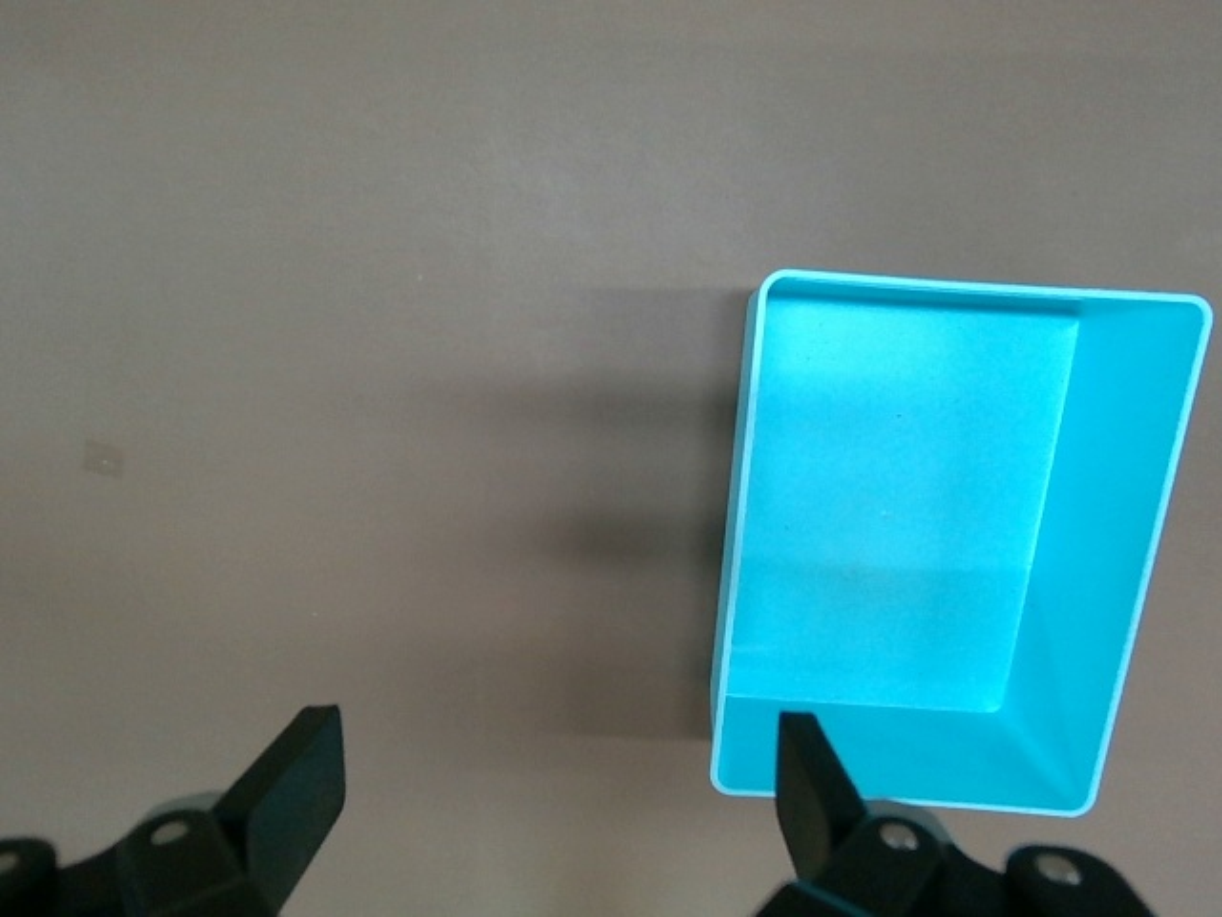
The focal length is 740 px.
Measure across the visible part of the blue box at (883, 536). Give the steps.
Physical size ≈ 24.9 cm
Edge pixels: (729, 521), (1153, 563)
Size in the image = √((1153 − 729)² + (563 − 521)²) = 426 px
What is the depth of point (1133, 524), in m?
0.440
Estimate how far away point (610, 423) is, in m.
0.515
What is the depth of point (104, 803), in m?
0.590
